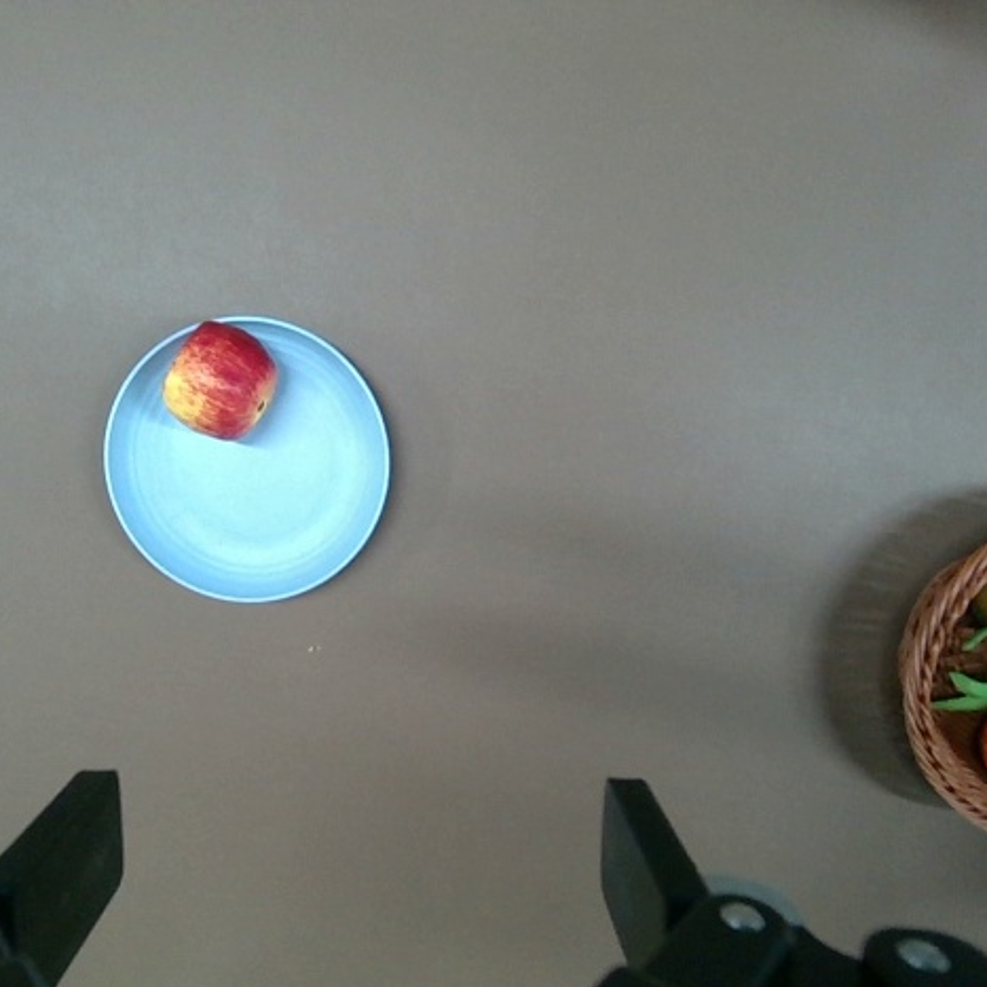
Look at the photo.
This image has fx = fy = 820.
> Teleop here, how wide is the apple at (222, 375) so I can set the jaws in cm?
It measures about 6.8 cm.
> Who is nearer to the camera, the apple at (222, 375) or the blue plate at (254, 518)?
I'd say the apple.
